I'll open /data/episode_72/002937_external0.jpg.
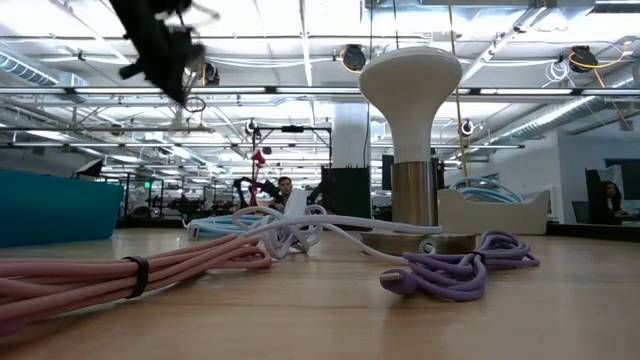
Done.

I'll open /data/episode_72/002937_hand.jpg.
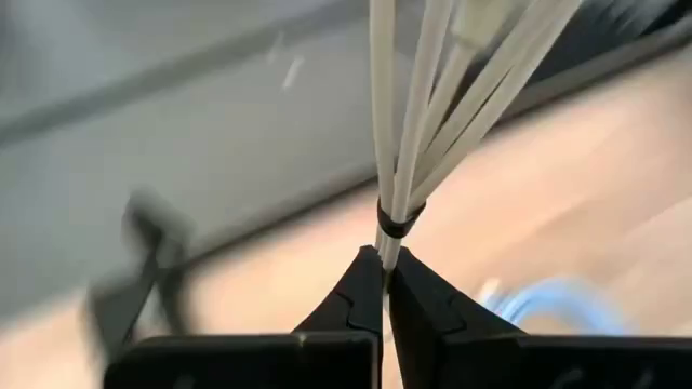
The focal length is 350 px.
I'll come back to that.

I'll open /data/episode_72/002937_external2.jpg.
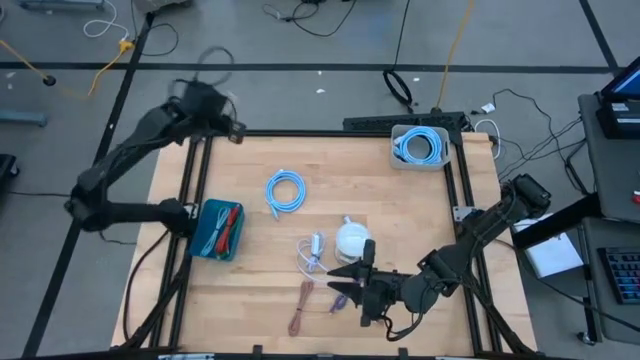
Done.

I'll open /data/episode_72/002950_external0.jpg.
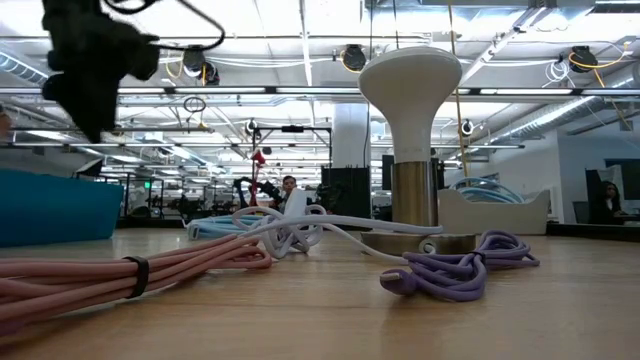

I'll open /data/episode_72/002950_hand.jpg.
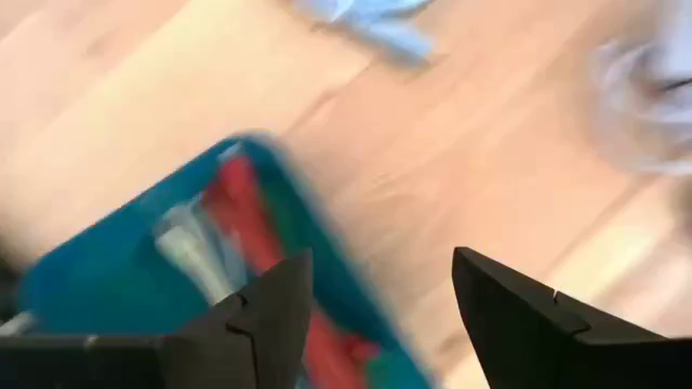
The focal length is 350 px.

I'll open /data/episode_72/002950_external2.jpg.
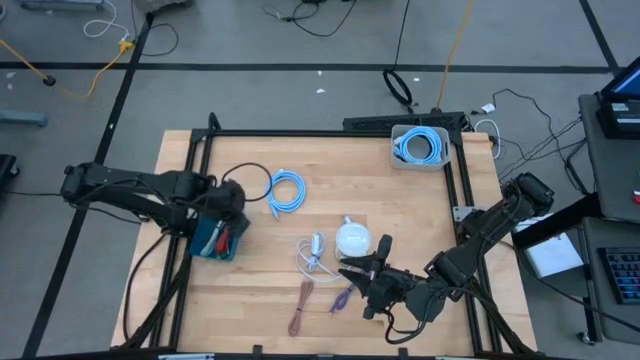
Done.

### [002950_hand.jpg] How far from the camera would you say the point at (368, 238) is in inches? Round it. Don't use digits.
nine inches

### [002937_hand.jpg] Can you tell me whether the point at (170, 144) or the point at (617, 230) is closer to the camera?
the point at (617, 230)

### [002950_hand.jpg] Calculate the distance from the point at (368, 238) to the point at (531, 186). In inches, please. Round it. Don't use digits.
five inches

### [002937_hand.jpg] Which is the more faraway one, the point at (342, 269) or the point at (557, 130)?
the point at (557, 130)

